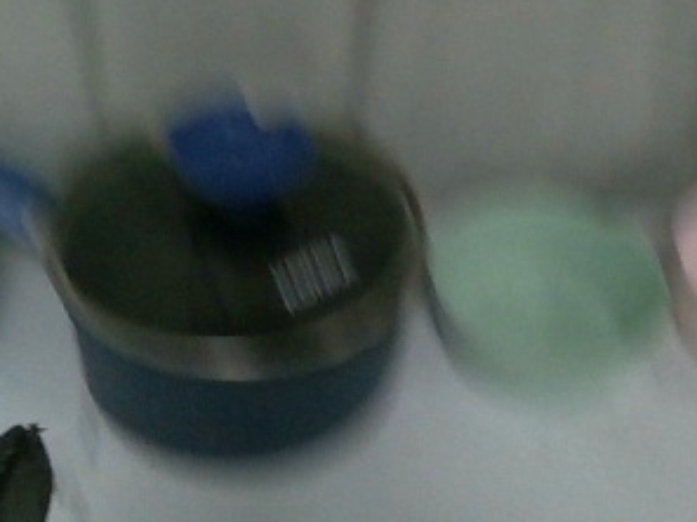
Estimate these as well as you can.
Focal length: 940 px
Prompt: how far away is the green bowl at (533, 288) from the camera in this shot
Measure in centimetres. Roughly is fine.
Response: 52cm.

